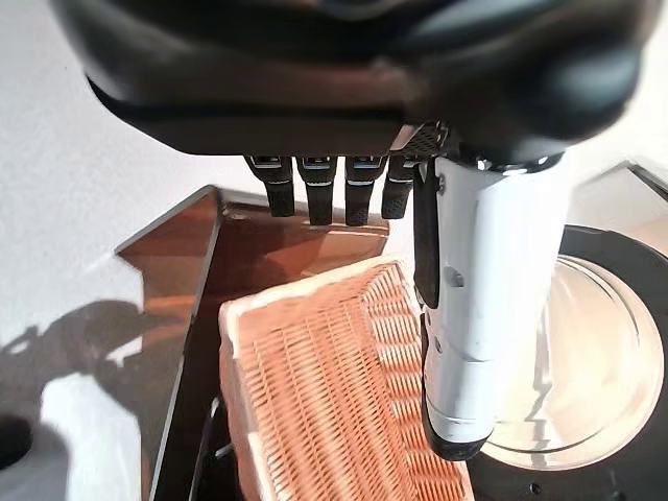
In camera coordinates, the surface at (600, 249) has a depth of 437 millimeters.
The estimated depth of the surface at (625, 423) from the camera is 397 millimeters.
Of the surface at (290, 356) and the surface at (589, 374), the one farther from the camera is the surface at (589, 374).
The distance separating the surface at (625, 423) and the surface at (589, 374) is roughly 62 millimeters.
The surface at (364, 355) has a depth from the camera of 426 millimeters.
